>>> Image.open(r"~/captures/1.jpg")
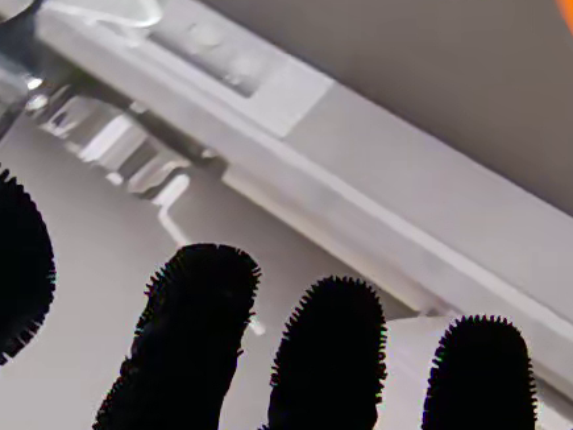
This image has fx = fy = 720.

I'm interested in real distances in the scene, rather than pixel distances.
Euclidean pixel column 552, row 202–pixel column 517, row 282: 53 mm
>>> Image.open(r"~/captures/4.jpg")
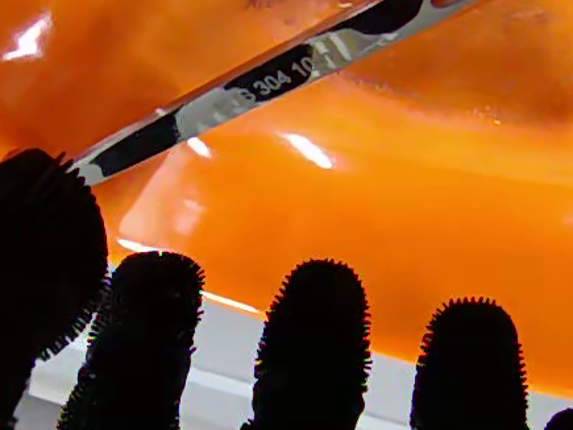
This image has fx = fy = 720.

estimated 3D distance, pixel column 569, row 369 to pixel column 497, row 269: 26 mm
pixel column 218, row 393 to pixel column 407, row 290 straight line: 275 mm
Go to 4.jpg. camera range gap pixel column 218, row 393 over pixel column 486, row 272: 257 mm
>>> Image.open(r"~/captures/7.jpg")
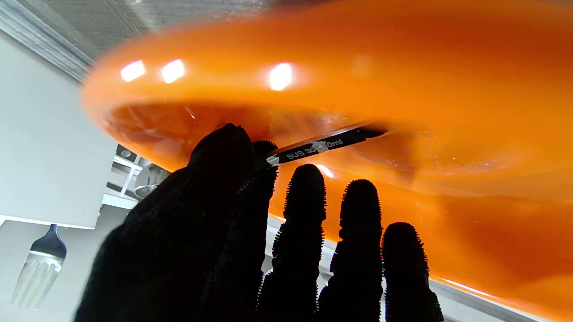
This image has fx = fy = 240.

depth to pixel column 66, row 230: 485 mm
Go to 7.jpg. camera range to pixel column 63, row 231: 485 mm
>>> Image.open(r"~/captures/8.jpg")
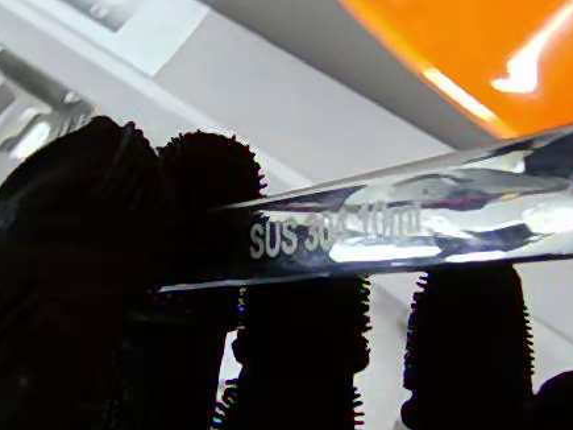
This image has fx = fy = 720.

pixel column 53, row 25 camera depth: 445 mm
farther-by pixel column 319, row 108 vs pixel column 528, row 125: 265 mm
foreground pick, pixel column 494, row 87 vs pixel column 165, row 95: pixel column 494, row 87
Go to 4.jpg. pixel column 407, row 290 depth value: 177 mm
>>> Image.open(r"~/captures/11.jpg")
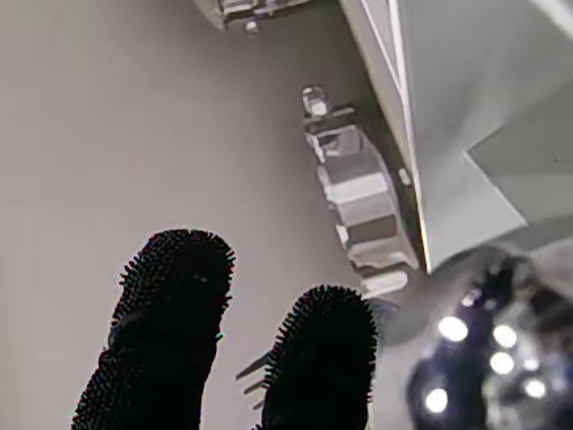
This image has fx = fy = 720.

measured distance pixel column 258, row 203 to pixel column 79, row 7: 210 mm
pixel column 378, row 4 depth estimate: 530 mm
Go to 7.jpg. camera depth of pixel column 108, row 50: 145 mm
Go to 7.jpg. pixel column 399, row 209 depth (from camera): 137 mm
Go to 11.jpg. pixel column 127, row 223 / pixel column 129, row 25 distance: 154 mm
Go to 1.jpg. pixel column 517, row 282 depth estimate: 433 mm
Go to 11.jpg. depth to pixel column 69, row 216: 489 mm
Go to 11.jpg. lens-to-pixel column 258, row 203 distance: 488 mm
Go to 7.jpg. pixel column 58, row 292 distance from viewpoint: 426 mm
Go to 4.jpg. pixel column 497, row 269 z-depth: 168 mm
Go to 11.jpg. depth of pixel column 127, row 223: 487 mm
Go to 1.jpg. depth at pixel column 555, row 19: 289 mm
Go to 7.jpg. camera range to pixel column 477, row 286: 104 mm
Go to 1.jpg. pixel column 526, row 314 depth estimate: 425 mm
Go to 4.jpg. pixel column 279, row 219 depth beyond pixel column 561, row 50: 52 mm
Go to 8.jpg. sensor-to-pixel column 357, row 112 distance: 412 mm
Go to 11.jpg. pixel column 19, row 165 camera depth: 501 mm
